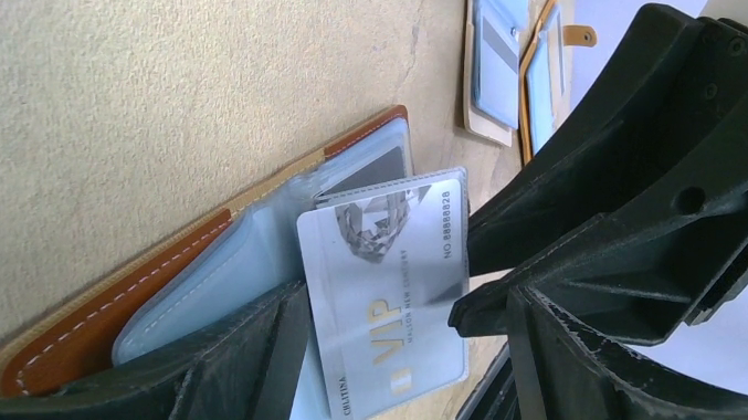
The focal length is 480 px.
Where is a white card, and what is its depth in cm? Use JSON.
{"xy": [383, 242], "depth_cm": 15.1}
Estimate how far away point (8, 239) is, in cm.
8.4
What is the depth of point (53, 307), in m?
0.092
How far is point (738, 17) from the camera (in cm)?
15.5
